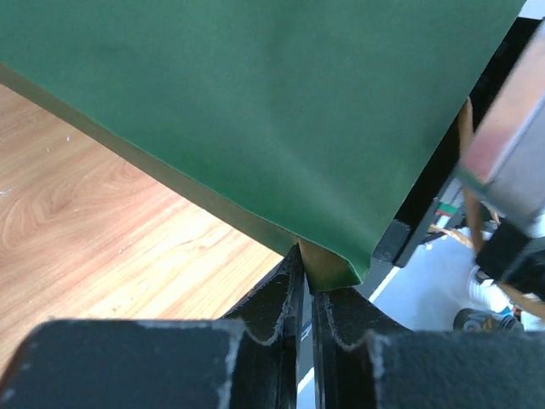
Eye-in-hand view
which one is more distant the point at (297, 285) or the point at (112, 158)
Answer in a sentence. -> Looking at the point at (297, 285) and the point at (112, 158), the one further back is the point at (112, 158).
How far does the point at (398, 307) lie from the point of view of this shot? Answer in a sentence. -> As far as I can tell, the point at (398, 307) is 56.7 centimeters from the camera.
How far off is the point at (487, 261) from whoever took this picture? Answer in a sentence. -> Looking through the camera, the point at (487, 261) is about 8.0 centimeters away.
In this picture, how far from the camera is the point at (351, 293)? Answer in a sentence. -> As far as I can tell, the point at (351, 293) is 9.2 centimeters from the camera.
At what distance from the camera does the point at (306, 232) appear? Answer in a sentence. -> Seen from the camera, the point at (306, 232) lies at a depth of 10.8 centimeters.
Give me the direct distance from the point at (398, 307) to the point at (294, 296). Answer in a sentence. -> The straight-line distance between the point at (398, 307) and the point at (294, 296) is 53.2 centimeters.
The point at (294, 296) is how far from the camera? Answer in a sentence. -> The point at (294, 296) lies at roughly 9.4 centimeters from the camera.
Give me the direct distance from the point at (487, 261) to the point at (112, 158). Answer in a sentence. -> The actual distance between the point at (487, 261) and the point at (112, 158) is close to 28.1 centimeters.
